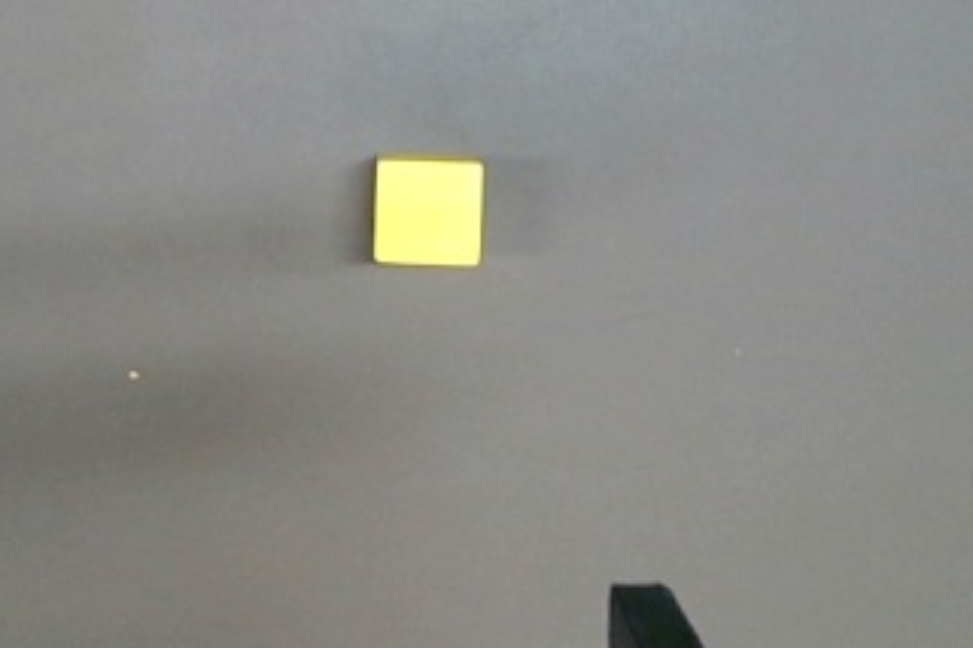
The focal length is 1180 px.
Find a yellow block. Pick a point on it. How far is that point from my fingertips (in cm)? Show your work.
Where the fingertips would meet: pixel (264, 609), depth: about 16.4 cm
Yellow block: pixel (427, 211), depth: about 55.0 cm
Forward = object depth - fingertip depth = 55.0 - 16.4 = 38.6 cm
Right of the fingertips: about 5.0 cm
Down from the fingertips: about -4.6 cm
Total distance = sqrt(forward^2 + right^2 + down^2) = sqrt(38.6^2 + 5.0^2 + (-4.6)^2) = 39.2 cm
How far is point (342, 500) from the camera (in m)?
0.61
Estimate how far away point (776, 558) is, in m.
0.61
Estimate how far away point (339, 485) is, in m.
0.61
